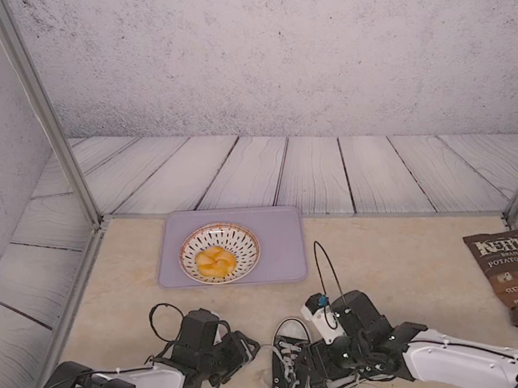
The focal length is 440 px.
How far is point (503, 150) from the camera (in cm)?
111.0
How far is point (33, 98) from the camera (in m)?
0.963
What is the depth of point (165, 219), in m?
1.221
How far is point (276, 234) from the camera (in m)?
1.194
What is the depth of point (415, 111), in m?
1.027
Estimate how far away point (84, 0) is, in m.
0.844
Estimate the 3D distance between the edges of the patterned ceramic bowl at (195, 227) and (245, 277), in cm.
19.9
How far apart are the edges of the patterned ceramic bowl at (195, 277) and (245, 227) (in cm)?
18.7
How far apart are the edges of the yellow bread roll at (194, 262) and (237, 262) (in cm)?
10.5
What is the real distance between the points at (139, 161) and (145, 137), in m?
0.073
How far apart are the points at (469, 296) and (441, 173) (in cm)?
33.0
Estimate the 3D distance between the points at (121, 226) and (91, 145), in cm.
23.7
